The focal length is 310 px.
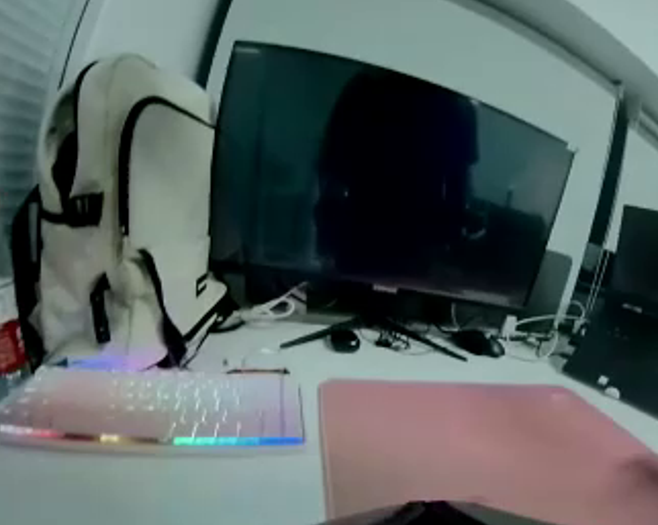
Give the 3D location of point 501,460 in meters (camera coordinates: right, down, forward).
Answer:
(0.168, 0.196, 0.233)

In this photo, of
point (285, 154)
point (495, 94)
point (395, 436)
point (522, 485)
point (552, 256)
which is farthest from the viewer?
point (495, 94)

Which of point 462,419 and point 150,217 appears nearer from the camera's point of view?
point 462,419

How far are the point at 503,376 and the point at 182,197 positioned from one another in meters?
0.565

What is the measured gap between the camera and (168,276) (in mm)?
372

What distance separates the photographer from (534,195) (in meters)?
0.508

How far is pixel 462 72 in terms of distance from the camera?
2.671 feet

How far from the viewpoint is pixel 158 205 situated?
371 millimetres

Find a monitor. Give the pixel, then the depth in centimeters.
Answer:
[389,201], 51.2 centimeters

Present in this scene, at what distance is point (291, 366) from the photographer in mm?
434

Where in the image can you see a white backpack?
[131, 221]

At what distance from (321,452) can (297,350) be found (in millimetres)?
246

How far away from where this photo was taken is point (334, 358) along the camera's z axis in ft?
1.555

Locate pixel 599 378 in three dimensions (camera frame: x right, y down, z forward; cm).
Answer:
(51.6, 19.9, 41.7)

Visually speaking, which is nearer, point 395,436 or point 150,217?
point 395,436

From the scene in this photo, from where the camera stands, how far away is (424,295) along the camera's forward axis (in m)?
0.546

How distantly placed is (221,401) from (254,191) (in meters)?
0.326

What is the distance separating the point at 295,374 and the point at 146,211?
0.879 feet

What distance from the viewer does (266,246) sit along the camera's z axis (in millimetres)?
523
